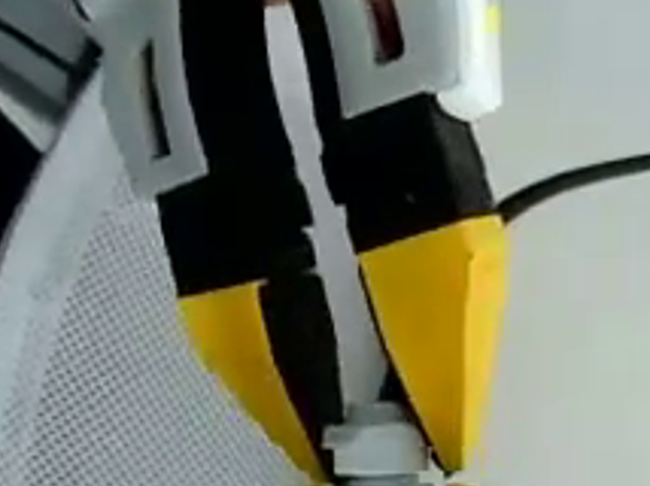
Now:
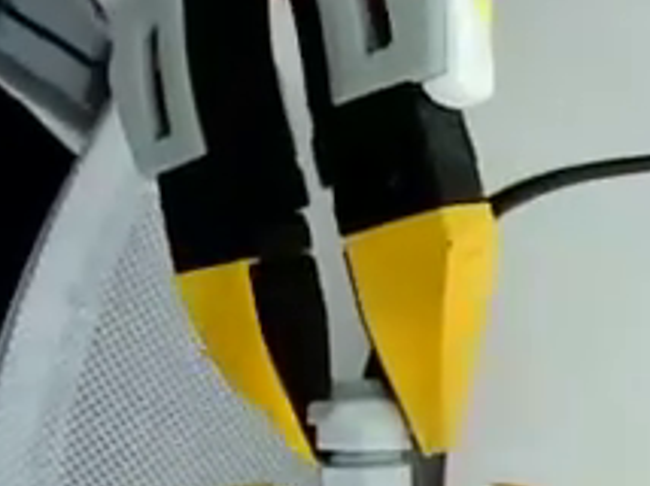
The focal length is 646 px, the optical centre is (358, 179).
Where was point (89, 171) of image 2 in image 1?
[55, 168]
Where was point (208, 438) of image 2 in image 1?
[177, 440]
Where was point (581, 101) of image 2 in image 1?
[559, 94]
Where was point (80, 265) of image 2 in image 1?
[46, 263]
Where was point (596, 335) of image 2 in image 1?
[575, 333]
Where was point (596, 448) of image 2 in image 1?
[576, 448]
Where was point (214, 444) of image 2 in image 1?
[183, 446]
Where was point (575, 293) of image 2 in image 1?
[553, 289]
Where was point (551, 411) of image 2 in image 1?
[529, 411]
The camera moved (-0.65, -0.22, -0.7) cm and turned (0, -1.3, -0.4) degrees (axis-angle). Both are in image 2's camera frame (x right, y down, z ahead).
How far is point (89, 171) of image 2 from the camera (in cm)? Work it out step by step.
Same point in image 1: (55, 168)
Lens distortion: too large to triangulate
Depth ≈ 26.8 cm
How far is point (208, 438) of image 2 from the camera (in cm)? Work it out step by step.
Same point in image 1: (177, 440)
Lens distortion: too large to triangulate
Depth ≈ 25.6 cm
